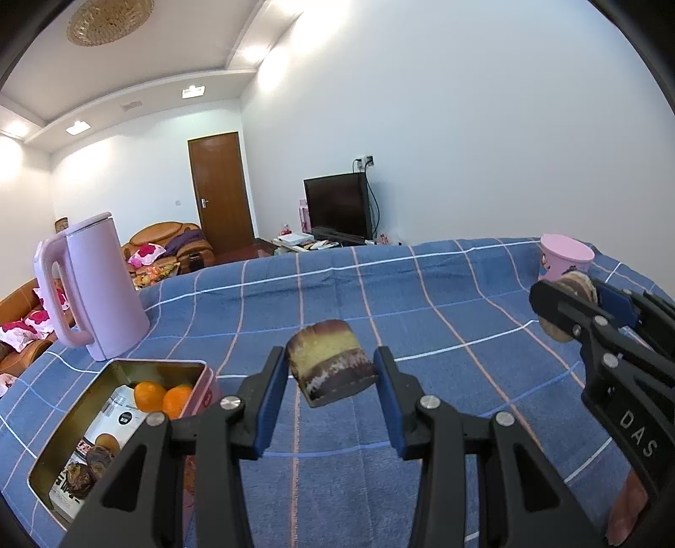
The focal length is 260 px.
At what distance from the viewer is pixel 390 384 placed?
0.288 feet

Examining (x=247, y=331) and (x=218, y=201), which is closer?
(x=247, y=331)

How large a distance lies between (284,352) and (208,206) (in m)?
4.286

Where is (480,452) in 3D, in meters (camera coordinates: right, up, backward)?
(0.049, -0.053, -0.061)

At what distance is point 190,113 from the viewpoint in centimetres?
300.9

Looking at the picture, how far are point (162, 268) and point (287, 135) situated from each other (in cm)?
185.9

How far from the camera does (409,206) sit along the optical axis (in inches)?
55.46

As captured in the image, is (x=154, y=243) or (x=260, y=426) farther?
(x=154, y=243)

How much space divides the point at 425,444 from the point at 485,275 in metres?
0.366

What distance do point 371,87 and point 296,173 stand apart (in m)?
1.342

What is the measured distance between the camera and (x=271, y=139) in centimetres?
273.6

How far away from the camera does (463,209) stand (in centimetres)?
110.8

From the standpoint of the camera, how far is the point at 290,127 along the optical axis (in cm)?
226.3

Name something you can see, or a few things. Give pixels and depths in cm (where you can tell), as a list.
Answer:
- blue checked tablecloth [422, 304]: 33.7 cm
- pink electric kettle [95, 287]
- pink tin box [63, 447]

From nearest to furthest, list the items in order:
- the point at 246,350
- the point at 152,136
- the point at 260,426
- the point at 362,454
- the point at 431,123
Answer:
1. the point at 260,426
2. the point at 362,454
3. the point at 246,350
4. the point at 431,123
5. the point at 152,136

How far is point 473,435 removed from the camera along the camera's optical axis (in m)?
0.062

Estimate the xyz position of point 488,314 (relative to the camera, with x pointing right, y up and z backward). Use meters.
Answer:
(0.205, -0.034, -0.288)

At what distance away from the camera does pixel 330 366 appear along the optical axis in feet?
0.308
